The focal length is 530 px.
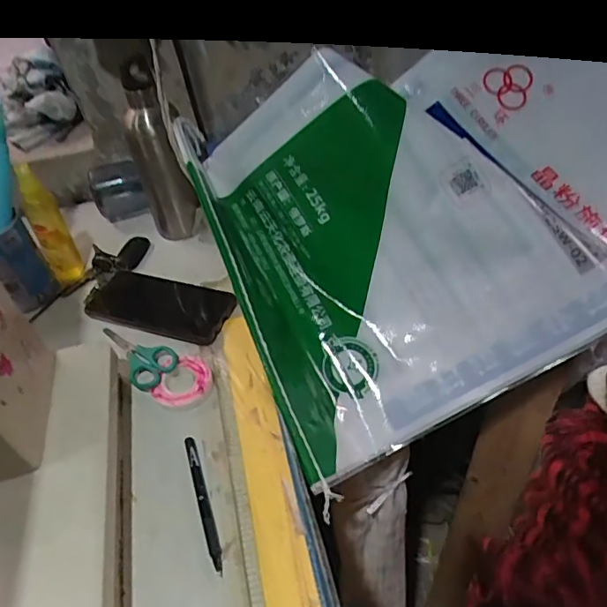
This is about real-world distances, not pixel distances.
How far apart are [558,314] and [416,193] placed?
200 mm

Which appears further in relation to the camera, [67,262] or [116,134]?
[116,134]

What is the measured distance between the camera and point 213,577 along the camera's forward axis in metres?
0.410

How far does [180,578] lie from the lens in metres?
0.412

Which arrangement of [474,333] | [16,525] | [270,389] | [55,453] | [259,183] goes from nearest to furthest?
1. [16,525]
2. [55,453]
3. [270,389]
4. [474,333]
5. [259,183]

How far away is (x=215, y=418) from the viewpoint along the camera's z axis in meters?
0.515

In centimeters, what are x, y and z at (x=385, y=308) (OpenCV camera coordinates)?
(9.7, 0.6, 62.3)

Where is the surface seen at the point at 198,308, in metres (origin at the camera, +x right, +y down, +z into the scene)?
(-0.163, 0.008, 0.831)

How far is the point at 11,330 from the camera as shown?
44.3 cm

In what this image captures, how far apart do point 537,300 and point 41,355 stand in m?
0.503

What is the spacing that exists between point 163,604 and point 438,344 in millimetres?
380

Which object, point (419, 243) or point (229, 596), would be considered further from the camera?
point (419, 243)

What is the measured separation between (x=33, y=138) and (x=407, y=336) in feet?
2.010

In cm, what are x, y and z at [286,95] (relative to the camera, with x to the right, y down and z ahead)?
(-1.9, -23.0, 58.8)

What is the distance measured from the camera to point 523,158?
737mm

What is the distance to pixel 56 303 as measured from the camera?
26.06 inches

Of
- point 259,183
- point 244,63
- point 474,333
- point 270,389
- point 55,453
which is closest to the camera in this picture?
point 55,453

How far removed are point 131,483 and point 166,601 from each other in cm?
11.0

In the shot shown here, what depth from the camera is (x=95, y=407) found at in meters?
0.477

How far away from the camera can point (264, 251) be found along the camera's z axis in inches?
26.57

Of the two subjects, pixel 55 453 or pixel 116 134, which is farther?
pixel 116 134

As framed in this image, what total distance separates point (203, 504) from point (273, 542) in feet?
0.226

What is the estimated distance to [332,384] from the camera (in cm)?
61.2
